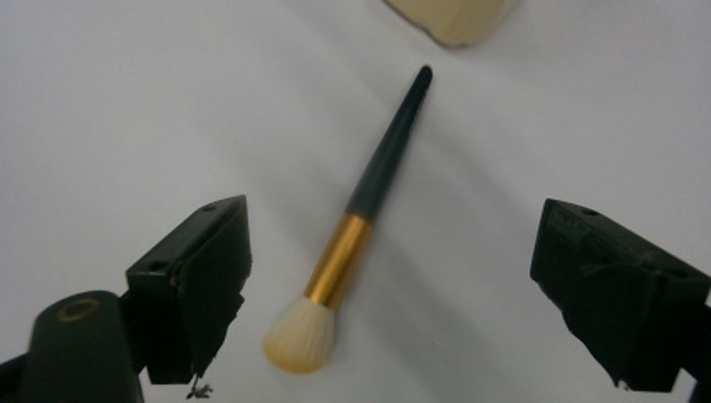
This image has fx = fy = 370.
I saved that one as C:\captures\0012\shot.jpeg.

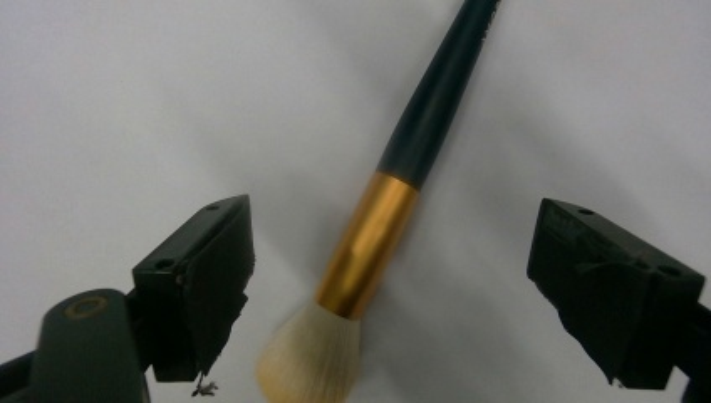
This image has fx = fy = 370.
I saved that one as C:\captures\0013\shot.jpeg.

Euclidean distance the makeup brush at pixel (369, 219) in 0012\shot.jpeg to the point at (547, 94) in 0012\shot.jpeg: 0.14 meters.
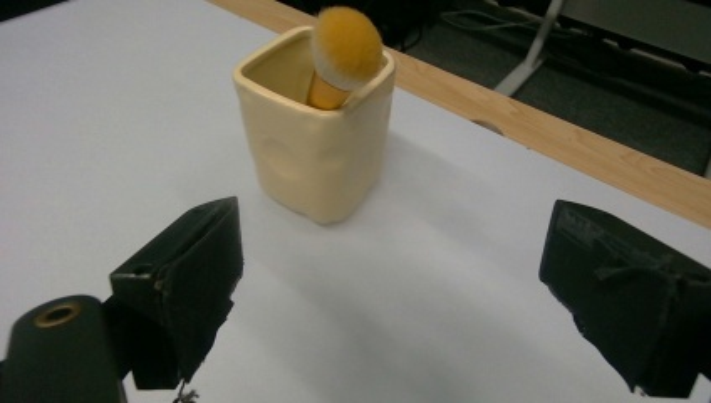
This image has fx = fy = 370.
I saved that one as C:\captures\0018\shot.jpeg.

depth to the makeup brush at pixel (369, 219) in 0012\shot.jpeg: 0.18 meters.
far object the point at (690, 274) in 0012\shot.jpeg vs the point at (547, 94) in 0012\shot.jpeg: The point at (547, 94) in 0012\shot.jpeg.
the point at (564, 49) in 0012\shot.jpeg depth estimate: 0.22 meters.
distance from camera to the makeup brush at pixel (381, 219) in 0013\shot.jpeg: 0.12 meters.
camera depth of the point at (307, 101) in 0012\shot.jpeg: 0.21 meters.
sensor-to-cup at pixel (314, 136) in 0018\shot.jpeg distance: 0.21 meters.
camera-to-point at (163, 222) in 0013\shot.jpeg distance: 0.13 meters.
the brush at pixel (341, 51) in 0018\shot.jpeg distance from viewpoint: 0.15 meters.
